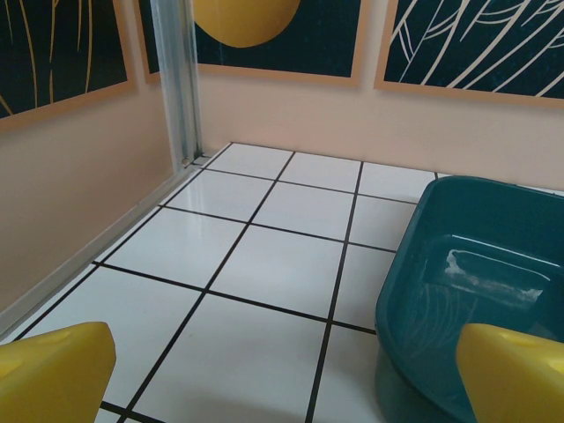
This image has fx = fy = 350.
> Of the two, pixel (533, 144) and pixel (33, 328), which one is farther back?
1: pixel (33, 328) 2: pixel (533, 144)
2
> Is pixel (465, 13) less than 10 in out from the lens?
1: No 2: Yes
1
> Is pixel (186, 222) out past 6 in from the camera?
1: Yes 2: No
1
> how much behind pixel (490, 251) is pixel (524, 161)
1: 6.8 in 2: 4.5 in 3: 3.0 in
2
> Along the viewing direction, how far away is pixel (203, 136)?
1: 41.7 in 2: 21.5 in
2
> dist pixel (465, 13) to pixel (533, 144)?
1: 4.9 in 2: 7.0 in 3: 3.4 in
2
